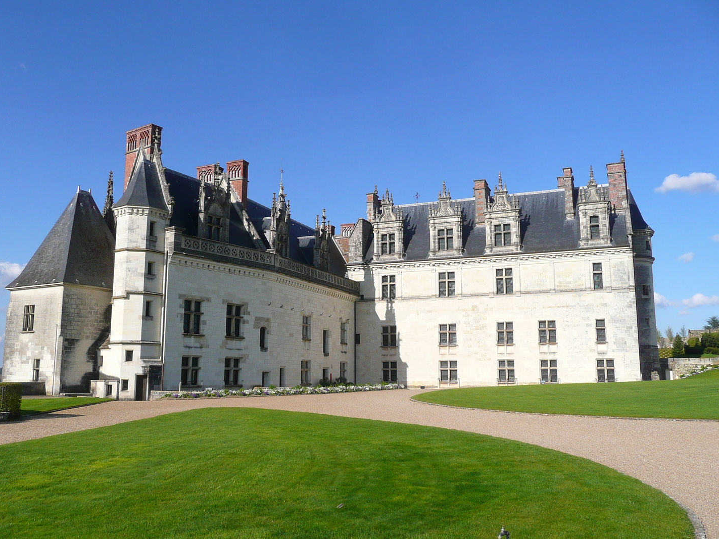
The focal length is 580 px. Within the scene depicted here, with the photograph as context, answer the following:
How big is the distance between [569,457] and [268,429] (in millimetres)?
6043

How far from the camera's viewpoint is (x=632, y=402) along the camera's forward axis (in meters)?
19.3

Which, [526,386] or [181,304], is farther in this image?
[526,386]

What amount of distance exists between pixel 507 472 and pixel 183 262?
689 inches

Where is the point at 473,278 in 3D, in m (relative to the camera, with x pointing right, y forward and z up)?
(6.76, 34.67, -0.54)

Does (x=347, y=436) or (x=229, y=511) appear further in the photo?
(x=347, y=436)

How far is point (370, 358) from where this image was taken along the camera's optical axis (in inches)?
1420

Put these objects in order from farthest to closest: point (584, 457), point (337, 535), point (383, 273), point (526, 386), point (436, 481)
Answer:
point (383, 273) → point (526, 386) → point (584, 457) → point (436, 481) → point (337, 535)

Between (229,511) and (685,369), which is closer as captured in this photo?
(229,511)

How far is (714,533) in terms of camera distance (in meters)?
6.88

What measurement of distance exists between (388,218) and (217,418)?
24.3m

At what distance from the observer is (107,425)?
1414 cm

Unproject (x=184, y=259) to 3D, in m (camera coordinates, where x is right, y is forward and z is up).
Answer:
(-7.15, 23.54, 0.39)

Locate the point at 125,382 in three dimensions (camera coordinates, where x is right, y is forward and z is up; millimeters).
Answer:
(-8936, 21884, -4294)

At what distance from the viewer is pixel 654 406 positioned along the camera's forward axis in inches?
708

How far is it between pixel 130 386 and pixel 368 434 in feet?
42.9

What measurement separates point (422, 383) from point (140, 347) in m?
18.1

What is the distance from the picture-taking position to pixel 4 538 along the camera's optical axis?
6475 millimetres

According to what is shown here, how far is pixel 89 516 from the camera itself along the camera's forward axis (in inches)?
283

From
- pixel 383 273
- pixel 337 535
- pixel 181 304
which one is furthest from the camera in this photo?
pixel 383 273

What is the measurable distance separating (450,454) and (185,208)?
19.0 meters

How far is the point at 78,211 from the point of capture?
2646cm

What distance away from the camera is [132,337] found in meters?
22.1
